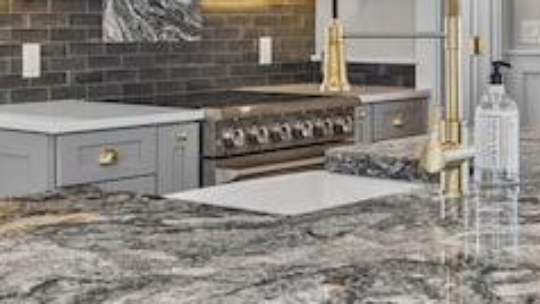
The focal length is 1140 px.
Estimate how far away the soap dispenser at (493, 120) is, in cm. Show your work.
Edge pixels: (496, 60), (496, 180)
Real size ≈ 21.5 cm
Apparent size = 180 − 60 = 120 px
Depth = focal length × real size ÷ apparent size = 1140 × 21.5 ÷ 120 = 204.2 cm
